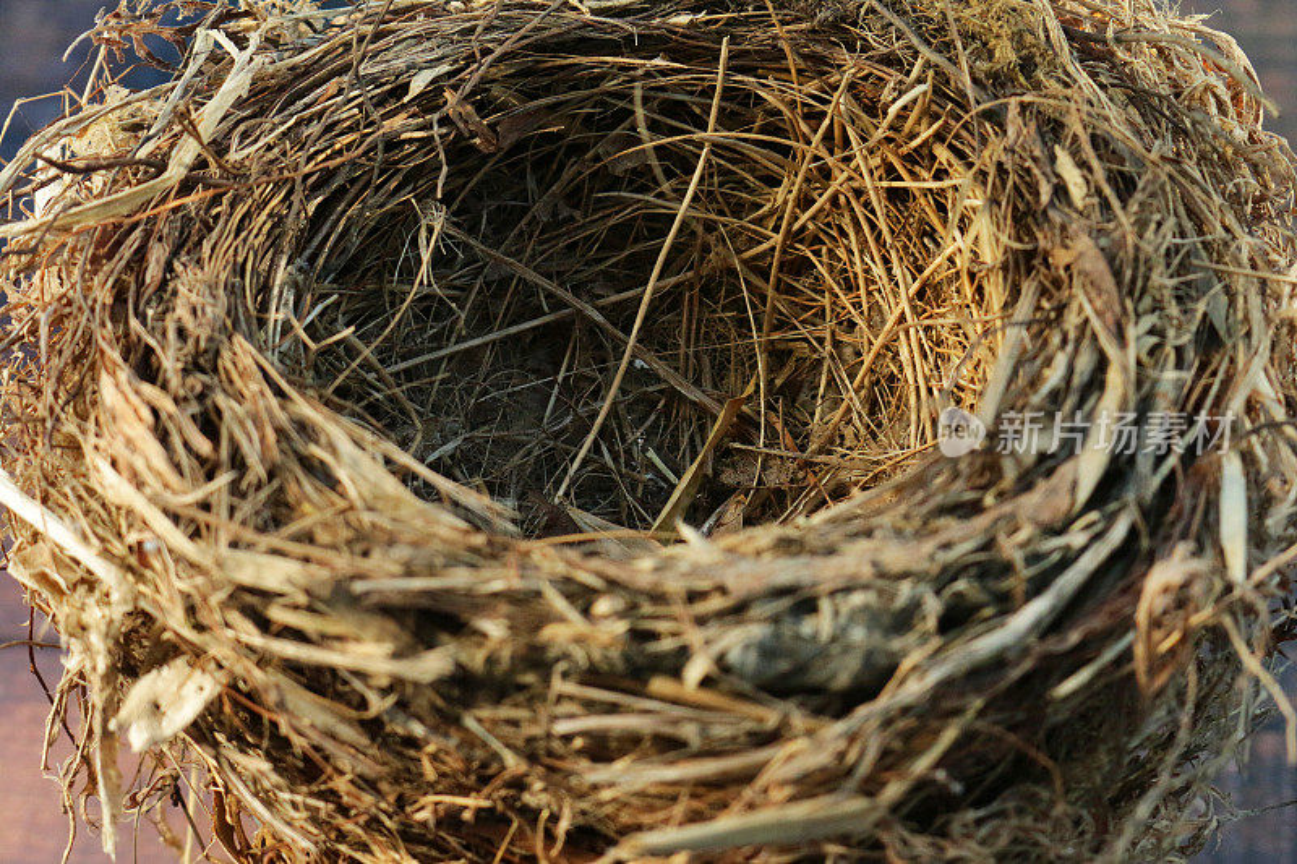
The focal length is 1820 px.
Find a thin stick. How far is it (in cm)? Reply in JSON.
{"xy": [652, 279], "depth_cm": 22.9}
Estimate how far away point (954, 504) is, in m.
0.180
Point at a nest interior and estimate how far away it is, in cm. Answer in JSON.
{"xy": [649, 284], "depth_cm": 23.4}
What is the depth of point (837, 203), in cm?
23.0
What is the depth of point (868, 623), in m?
0.167
